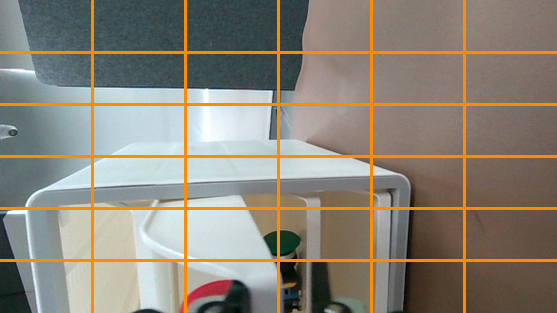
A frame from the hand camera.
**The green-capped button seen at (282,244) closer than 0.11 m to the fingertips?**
No

